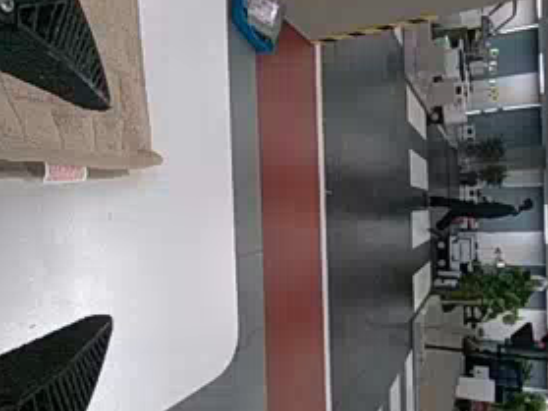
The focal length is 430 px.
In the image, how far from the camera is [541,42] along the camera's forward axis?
1263.1 centimetres

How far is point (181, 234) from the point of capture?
367 millimetres

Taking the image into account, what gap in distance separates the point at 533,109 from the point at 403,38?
9299 mm

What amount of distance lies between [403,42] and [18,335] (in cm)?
672.5

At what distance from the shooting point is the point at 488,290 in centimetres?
802.3

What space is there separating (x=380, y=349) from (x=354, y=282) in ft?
3.71

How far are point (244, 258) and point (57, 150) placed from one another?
71.24 inches

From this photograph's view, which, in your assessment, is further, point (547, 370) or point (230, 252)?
point (547, 370)

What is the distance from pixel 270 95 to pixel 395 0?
0.83 metres

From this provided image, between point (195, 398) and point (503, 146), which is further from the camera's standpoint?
point (503, 146)

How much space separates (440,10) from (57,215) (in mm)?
2630

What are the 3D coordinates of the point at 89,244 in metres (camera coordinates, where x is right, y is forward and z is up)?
(-0.124, 0.286, -0.026)

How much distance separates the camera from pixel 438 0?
2280 mm

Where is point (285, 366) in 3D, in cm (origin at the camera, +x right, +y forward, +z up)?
(6.8, 241.2, -91.8)

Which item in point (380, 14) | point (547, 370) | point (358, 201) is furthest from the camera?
point (547, 370)

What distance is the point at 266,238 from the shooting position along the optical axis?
224.3 cm

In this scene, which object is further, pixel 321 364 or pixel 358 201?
pixel 358 201

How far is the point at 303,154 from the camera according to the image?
2.75 meters

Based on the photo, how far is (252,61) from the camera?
7.118 feet

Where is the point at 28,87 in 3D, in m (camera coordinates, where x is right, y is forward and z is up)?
(-0.137, 0.239, 0.066)

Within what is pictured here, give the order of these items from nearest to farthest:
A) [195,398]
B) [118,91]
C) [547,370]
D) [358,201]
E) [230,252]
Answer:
1. [118,91]
2. [230,252]
3. [195,398]
4. [358,201]
5. [547,370]

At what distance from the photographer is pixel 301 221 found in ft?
8.76

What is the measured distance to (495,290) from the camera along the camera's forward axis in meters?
8.01
